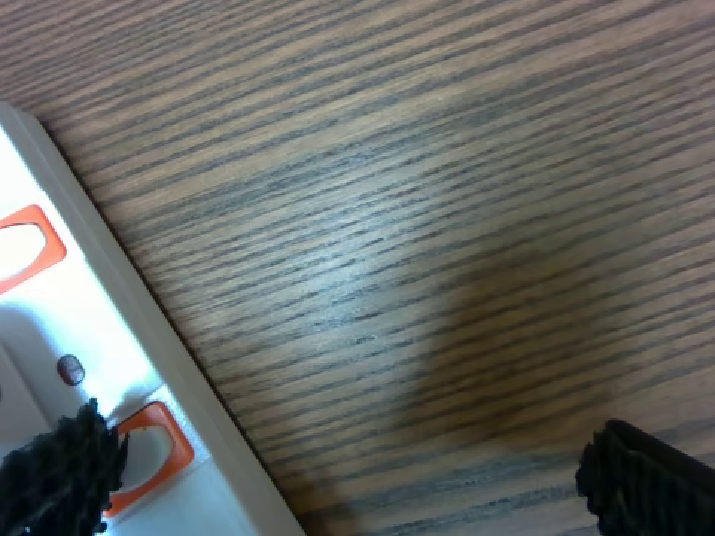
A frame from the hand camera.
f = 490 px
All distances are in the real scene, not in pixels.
d(the spot at column 584, row 212, the spot at column 234, row 414):
10.1 cm
the spot at column 385, row 119 z distance from camera:
12.2 cm
the spot at column 584, row 212 distance from lens:
11.5 cm
the spot at column 21, row 183 distance from lens:
11.3 cm
the spot at column 352, row 185 z distance from camera:
12.3 cm
